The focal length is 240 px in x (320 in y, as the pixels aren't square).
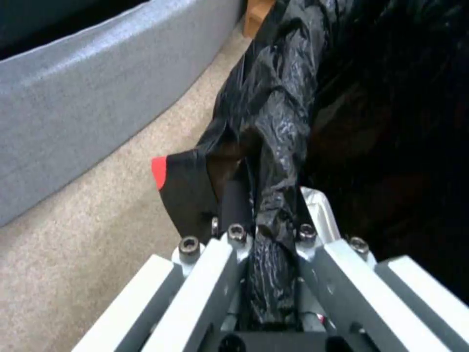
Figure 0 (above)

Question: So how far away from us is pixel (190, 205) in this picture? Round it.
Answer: I'd say 17cm.

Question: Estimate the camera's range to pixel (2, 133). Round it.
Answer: 33cm, roughly.

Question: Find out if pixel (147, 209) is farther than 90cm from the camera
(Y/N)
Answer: N

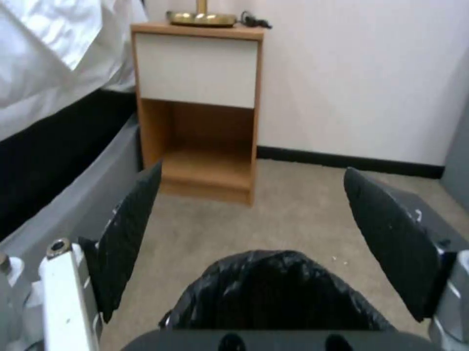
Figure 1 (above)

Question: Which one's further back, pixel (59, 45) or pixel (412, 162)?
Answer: Farther: pixel (412, 162)

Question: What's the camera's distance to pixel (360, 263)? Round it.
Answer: That's 68cm.

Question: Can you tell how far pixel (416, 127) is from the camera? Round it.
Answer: Maybe 100cm.

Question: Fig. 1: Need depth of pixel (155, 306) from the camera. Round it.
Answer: Close to 55cm.

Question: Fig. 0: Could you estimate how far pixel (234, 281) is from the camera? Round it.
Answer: 9cm or so.

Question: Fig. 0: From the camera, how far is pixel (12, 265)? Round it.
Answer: Around 37cm.

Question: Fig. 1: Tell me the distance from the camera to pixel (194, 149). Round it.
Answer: Somewhere near 101cm.

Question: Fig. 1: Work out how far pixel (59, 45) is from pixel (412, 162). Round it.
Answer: Around 128cm, point to point.

